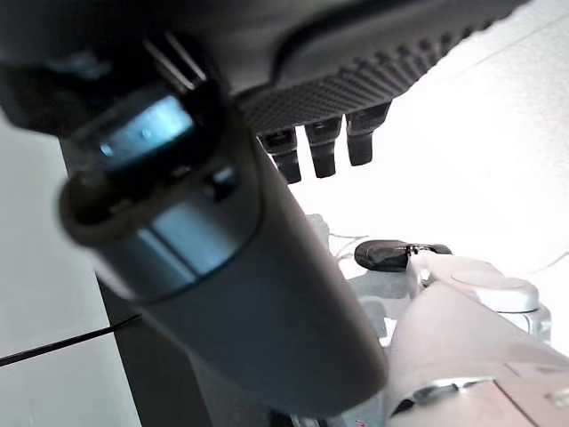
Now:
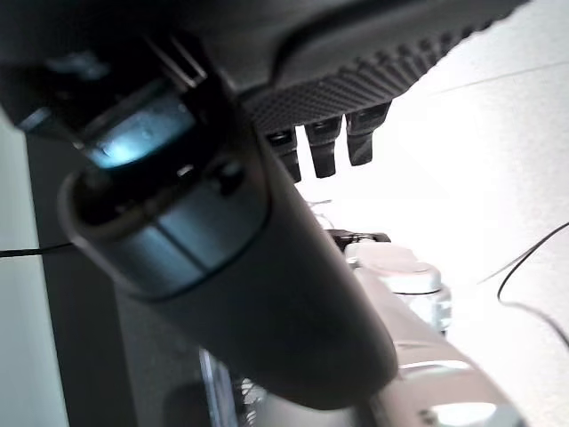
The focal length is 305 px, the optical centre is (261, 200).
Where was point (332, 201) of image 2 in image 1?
hidden
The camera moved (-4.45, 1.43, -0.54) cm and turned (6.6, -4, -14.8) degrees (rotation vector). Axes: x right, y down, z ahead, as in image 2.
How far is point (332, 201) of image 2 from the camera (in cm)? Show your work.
Same point in image 1: hidden, so can't triangulate
Depth by eye ≈ 65.7 cm
